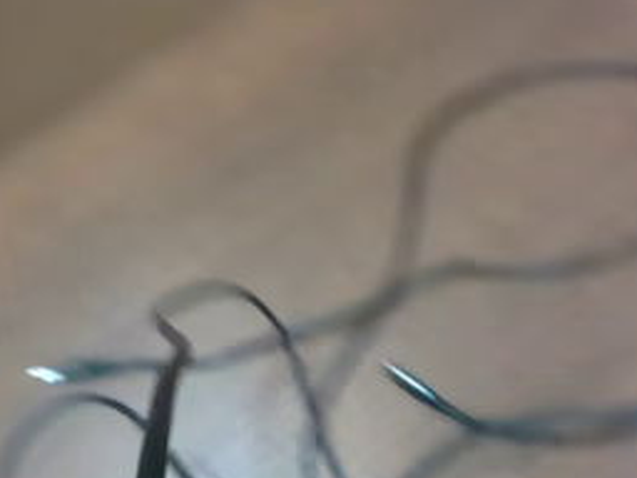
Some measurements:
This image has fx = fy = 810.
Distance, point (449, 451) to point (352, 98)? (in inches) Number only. 9.7
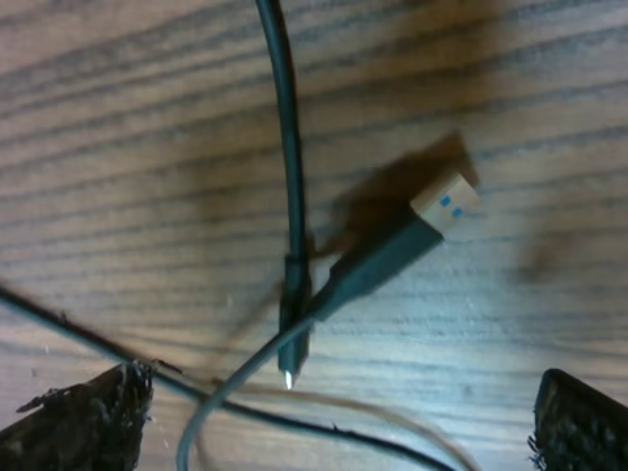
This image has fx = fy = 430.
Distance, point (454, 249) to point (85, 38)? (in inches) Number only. 4.0
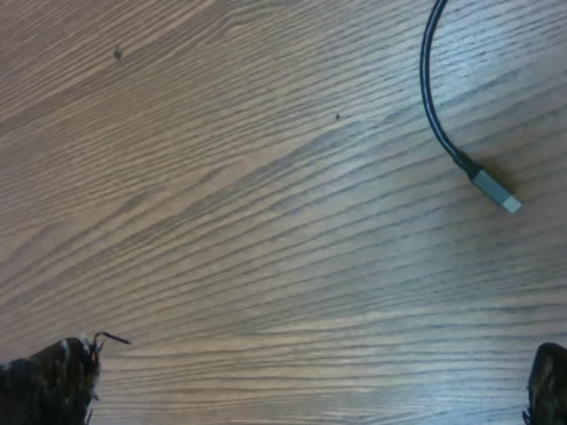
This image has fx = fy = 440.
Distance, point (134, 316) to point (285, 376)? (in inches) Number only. 5.3
